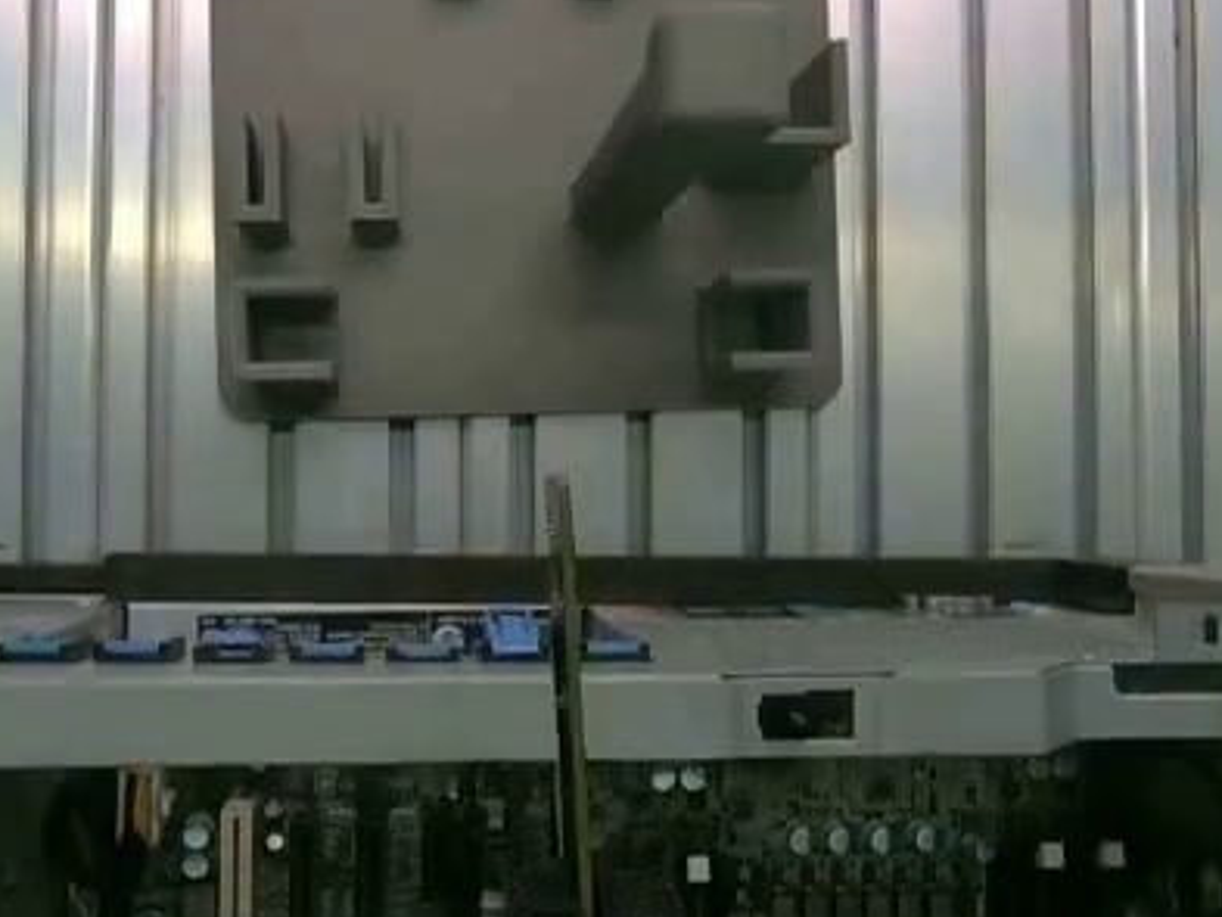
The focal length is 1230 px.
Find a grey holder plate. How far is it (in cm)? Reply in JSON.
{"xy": [530, 69], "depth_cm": 40.9}
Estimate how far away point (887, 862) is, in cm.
39.9
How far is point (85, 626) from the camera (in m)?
0.331
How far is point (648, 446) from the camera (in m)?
0.416
